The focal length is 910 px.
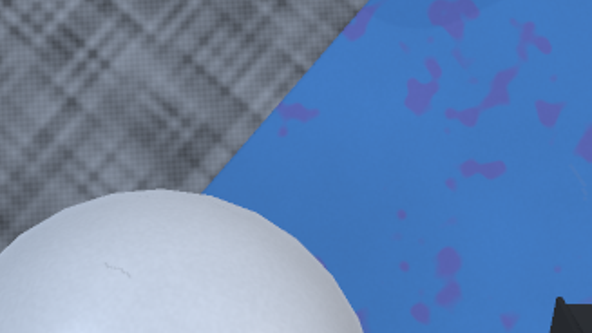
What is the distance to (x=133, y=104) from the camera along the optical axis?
0.176m

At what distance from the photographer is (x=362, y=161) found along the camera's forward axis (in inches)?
7.05

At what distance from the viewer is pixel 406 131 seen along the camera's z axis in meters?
0.181

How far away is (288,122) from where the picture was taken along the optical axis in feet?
0.586

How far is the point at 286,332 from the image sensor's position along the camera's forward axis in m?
0.115

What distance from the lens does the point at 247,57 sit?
17.9 centimetres

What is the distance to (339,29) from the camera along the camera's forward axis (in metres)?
0.182
